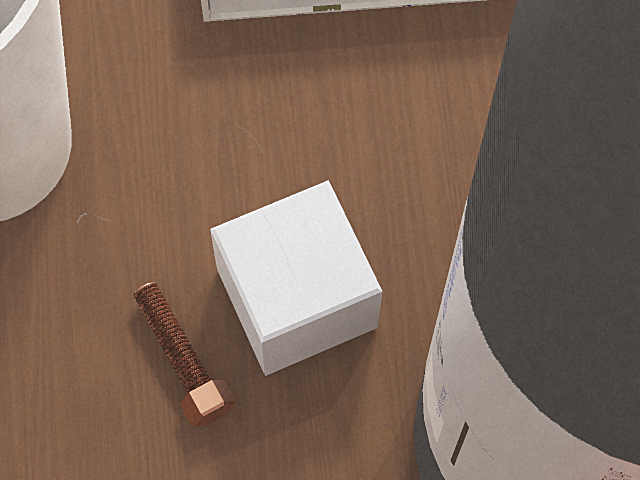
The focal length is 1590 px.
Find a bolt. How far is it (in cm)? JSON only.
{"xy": [187, 366], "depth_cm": 45.1}
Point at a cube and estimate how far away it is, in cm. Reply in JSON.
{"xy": [297, 277], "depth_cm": 43.3}
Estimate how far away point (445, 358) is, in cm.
35.4
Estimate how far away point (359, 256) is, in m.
0.435
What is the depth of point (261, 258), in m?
0.434
